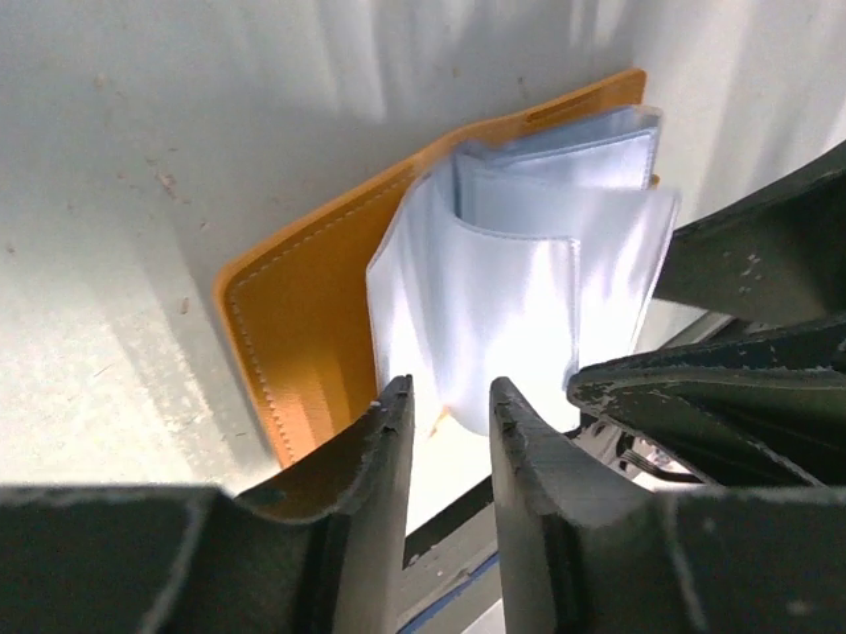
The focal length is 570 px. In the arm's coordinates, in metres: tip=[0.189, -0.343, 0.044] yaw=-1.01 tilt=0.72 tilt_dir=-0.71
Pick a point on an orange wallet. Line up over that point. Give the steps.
Orange wallet: pixel (303, 304)
Where the gripper would land: (387, 336)
Gap right in the picture ≈ -0.020 m
Gap up in the picture ≈ 0.017 m
Picture right, in the arm's axes = (cos(yaw), sin(yaw)) = (cos(-1.01), sin(-1.01)) = (0.532, -0.847)
Picture up, in the arm's axes = (-sin(yaw), cos(yaw)) = (0.847, 0.532)
Move = gap right * picture right + gap up * picture up = -0.020 * (0.532, -0.847) + 0.017 * (0.847, 0.532) = (0.004, 0.026) m
Goal = tip + move = (0.189, -0.343) + (0.004, 0.026) = (0.193, -0.317) m
Length of the move = sqrt(0.004^2 + 0.026^2) = 0.026 m
Lined up before the move (within 0.02 m)? 0.026 >= 0.02, so no
